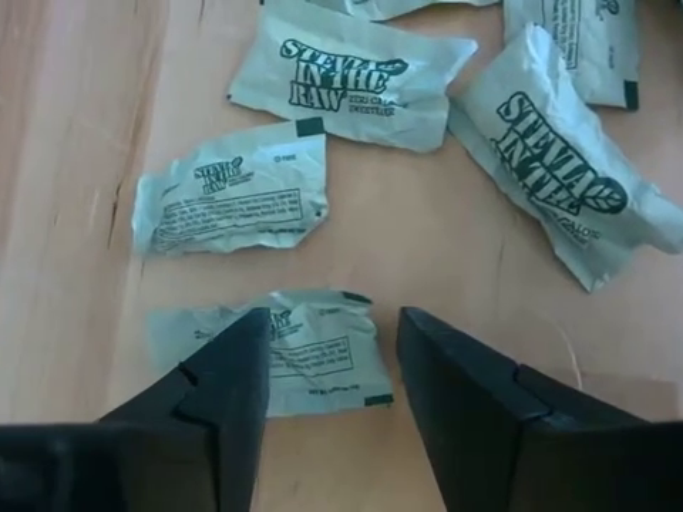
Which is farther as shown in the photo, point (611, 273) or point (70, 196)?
point (70, 196)

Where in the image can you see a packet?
(275, 353)

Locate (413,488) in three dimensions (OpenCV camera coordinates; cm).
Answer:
(1.6, 5.2, 10.5)

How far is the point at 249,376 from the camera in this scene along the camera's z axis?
0.07 meters

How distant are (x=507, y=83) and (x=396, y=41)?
0.03 m

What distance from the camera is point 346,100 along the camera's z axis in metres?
0.12

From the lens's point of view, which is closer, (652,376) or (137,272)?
(652,376)

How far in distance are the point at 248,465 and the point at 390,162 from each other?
0.08 meters

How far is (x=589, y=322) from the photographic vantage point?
105 millimetres

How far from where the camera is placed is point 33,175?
13.3 centimetres

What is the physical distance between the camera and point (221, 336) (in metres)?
0.09

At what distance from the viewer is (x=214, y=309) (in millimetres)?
118

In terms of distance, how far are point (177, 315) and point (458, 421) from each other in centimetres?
7.5

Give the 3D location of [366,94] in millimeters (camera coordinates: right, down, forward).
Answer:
(6, -39, 113)

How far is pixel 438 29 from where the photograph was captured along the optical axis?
11.8 centimetres

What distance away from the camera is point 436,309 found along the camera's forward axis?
0.361 feet
